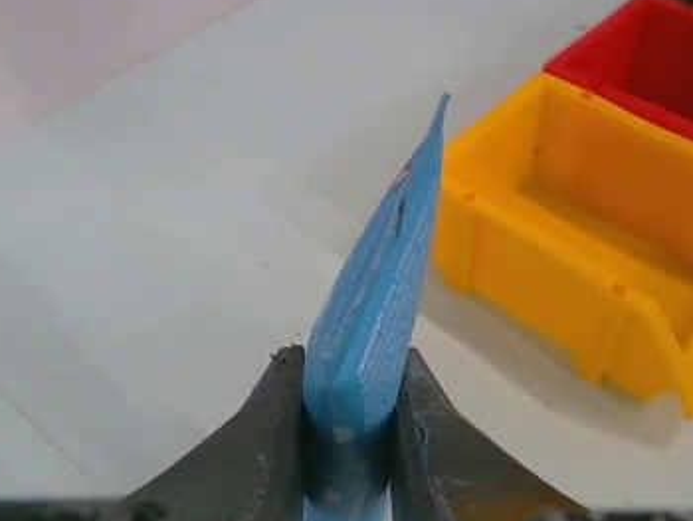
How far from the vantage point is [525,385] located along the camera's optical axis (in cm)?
40.9

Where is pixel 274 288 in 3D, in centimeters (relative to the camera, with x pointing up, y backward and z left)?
(-1.6, -45.9, 4.3)

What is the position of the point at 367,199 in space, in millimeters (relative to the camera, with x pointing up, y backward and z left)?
(40, -506, -14)

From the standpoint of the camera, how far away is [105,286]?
465mm

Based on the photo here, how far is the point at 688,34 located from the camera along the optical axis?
50.1 cm

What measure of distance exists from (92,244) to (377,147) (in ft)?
0.658

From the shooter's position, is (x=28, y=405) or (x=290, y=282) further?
(x=290, y=282)

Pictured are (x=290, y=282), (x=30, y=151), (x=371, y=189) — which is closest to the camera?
(x=290, y=282)

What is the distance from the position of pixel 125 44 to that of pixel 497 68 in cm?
28.8

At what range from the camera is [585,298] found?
36.9 cm

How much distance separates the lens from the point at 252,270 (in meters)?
0.469

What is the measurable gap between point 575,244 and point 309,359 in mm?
398

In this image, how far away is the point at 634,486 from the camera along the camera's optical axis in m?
0.370

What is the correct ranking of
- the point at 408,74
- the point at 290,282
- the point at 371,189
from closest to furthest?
the point at 290,282 < the point at 371,189 < the point at 408,74

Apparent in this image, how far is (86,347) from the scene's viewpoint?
1.430ft

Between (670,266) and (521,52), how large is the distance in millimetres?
232

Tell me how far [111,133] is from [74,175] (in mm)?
47

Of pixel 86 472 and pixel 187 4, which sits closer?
pixel 86 472

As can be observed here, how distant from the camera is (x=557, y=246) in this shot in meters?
0.368

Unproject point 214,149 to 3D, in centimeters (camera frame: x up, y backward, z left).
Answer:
(7.8, -54.4, 9.2)

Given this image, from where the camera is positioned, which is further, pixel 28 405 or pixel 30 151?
pixel 30 151

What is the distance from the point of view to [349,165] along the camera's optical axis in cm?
52.7

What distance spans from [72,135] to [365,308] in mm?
512
